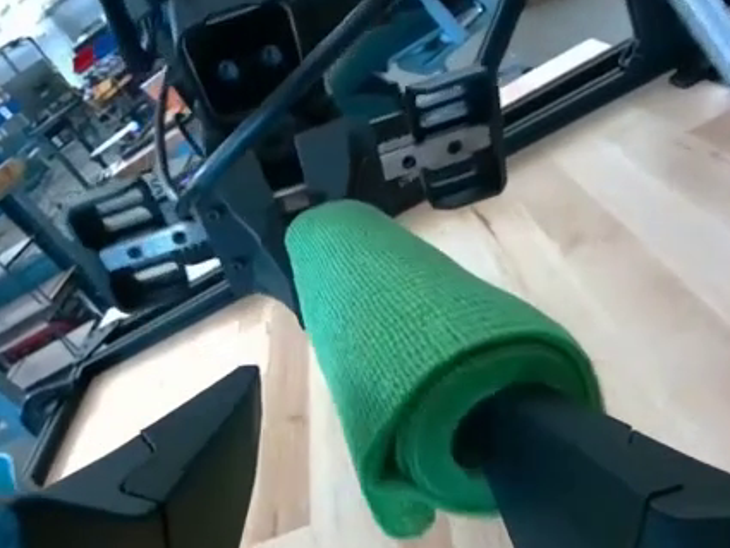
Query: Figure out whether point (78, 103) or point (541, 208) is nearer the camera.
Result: point (541, 208)
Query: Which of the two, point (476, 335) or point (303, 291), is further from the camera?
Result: point (303, 291)
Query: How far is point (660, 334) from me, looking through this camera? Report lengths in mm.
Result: 331
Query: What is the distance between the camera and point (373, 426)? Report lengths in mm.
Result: 88
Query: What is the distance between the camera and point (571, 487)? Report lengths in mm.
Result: 76
